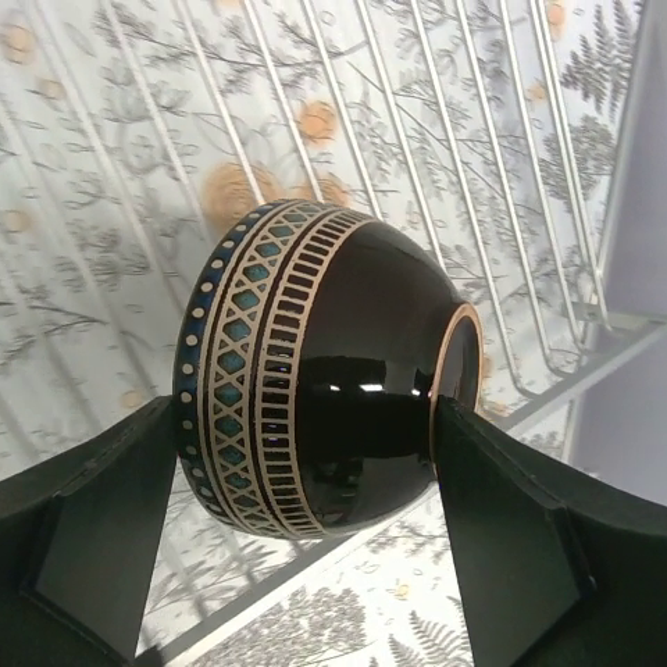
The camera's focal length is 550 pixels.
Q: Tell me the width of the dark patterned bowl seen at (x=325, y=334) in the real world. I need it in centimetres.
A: ~6.6cm
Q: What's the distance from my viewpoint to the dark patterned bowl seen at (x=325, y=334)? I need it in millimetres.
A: ~131mm
